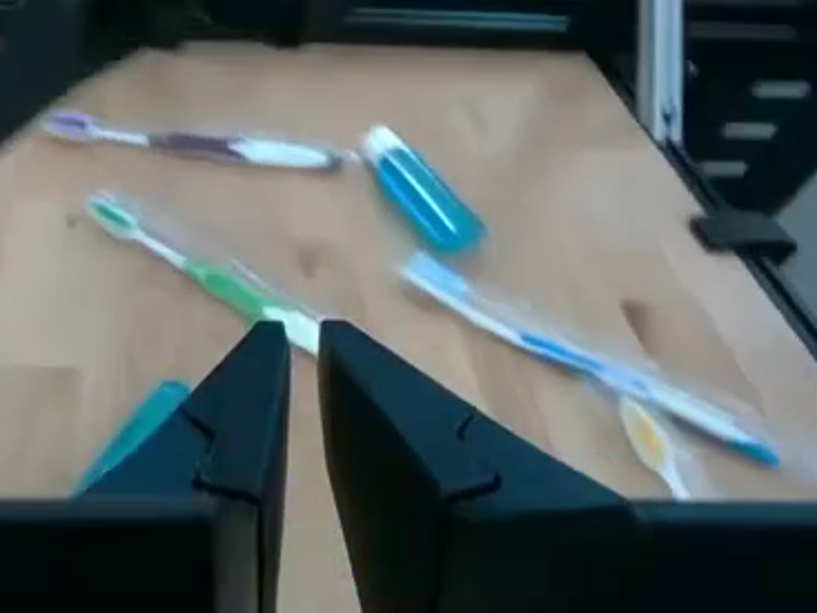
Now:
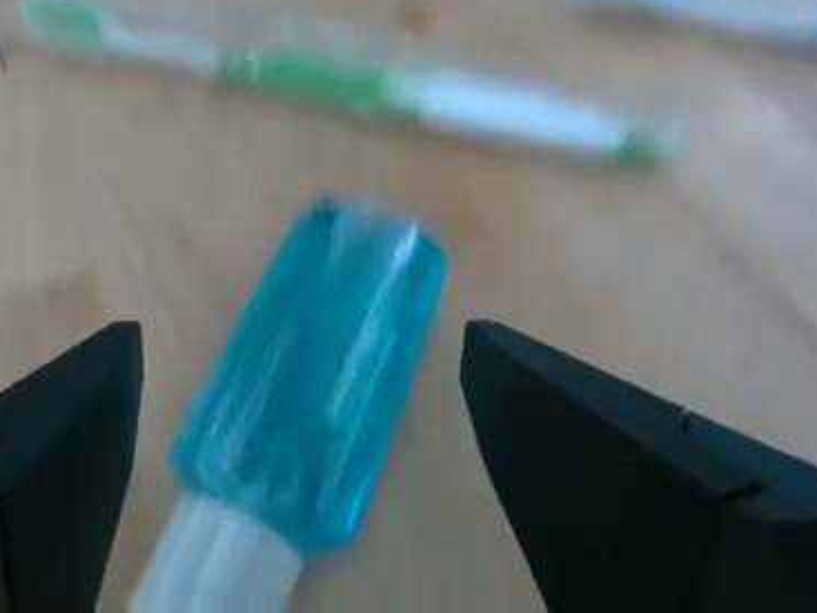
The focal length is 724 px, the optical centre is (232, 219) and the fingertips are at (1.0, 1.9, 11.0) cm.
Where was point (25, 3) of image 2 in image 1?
[91, 199]
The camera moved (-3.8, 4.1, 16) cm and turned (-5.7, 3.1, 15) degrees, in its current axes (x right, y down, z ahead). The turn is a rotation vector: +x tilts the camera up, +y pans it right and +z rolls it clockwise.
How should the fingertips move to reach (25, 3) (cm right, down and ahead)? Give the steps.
In image 1: (91, 199)
Lens distortion: small
Without the rotation = (91, 199) rotated by (5.7, -3.1, -15) degrees = (40, 170)
Shift in y = 170 - 3 = 167 px
Pixels from centre = 170 - 219 = -49 px
Depth = (focal length * move down - pixels from centre * move ahead) / shift = (724 * 4.1 - (-49) * 16) / 167 = (2968.4 - (-784)) / 167 = 3752.4 / 167 = 22.5 cm
Right of the camera = (x - centre x) * depth / focal length = (25 - 232) * 22.5 / 724 = -6.4 cm
Down from the camera = (y - centre y) * depth / focal length = (3 - 219) * 22.5 / 724 = -6.7 cm
Offset = (right, down, depth) - fingertips = (-6.4, -6.7, 22.5) - (1.0, 1.9, 11.0) = (-7.4, -8.6, 11.5) cm
Between the fingers? no
